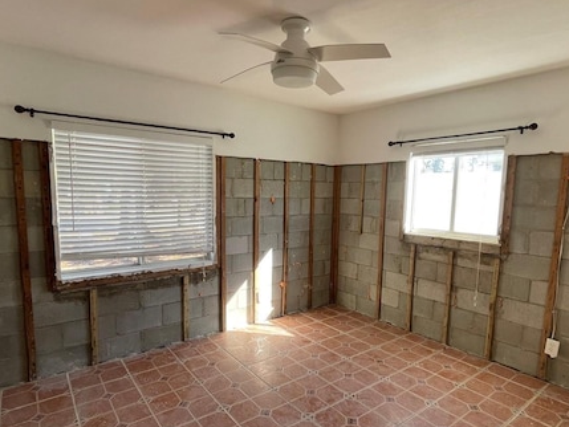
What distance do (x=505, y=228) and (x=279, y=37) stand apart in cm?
255

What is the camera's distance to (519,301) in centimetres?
312

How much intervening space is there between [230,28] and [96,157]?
1627 mm

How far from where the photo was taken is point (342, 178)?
4775 millimetres

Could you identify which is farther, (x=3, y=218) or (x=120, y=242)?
(x=120, y=242)

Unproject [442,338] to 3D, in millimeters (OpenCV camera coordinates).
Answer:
(1691, 1353, 3686)

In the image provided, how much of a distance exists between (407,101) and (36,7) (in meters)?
3.39

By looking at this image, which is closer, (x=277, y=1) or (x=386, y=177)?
(x=277, y=1)

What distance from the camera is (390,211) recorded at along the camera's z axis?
419cm

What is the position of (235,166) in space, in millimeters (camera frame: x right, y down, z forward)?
(-536, -500, 3879)

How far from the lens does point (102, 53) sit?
283 cm

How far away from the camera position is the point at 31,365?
2.81 m

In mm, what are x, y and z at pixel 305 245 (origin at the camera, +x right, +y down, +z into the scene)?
(281, 444, 4621)

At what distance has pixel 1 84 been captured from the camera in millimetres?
2677

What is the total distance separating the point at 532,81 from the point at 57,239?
419 centimetres

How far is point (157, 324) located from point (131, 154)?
1654 mm

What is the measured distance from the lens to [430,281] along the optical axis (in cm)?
381

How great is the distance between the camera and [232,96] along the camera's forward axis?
12.5 feet

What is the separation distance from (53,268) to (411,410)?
3.03 meters

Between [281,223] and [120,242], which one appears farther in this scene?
[281,223]

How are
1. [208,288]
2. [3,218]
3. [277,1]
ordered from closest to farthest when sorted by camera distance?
[277,1] < [3,218] < [208,288]

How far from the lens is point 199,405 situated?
2544 mm

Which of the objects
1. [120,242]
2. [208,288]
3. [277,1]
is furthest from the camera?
[208,288]
